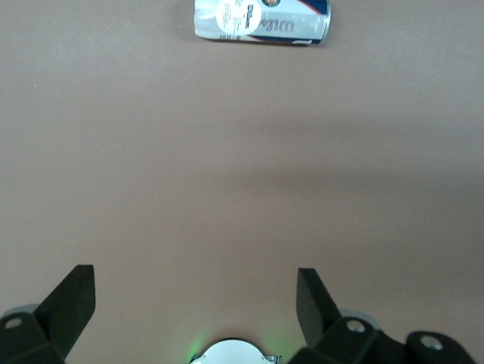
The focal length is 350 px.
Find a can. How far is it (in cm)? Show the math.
Pixel: (226, 14)
Endpoints: (195, 13), (329, 21)
Apparent size = √((329 - 195)² + (21 - 13)²) = 134 px
True size ≈ 21.1 cm
Depth = focal length × true size / apparent size = 350 × 21.1 / 134 = 55.1 cm
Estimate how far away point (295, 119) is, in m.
0.639
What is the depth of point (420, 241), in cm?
69.0
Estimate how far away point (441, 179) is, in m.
0.662
